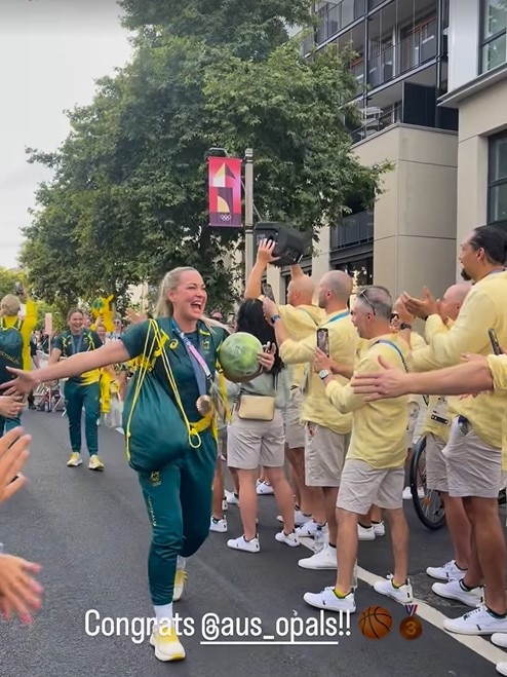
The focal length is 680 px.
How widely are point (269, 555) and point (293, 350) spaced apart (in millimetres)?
1663

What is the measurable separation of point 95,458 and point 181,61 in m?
11.7

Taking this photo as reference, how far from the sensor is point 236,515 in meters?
6.15

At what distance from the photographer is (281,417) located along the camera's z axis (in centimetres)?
539

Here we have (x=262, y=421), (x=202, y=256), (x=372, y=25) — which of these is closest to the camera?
(x=262, y=421)

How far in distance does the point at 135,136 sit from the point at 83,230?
518 cm

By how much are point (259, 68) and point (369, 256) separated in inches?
376

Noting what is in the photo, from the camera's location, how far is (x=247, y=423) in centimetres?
518

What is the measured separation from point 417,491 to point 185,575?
228 cm

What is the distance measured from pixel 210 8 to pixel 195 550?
656 inches

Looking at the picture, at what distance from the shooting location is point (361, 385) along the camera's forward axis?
2734mm

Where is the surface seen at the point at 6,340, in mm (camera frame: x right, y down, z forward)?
(-2799, 23, 7719)

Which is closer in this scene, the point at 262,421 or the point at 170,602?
the point at 170,602

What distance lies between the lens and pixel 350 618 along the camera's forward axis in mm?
3971

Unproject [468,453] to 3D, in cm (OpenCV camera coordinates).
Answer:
(122, 65, 387)

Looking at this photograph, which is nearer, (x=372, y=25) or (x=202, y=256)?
(x=202, y=256)

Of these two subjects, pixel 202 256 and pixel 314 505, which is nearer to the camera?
pixel 314 505

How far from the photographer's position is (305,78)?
16.1m

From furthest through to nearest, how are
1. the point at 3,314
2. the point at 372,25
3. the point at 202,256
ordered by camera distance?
the point at 372,25 > the point at 202,256 > the point at 3,314

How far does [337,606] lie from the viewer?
4000mm

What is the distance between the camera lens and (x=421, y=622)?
3.91 meters

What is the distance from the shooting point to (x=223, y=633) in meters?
3.80

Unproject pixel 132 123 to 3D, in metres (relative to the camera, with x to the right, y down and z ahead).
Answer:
(-2.94, -5.23, 16.61)
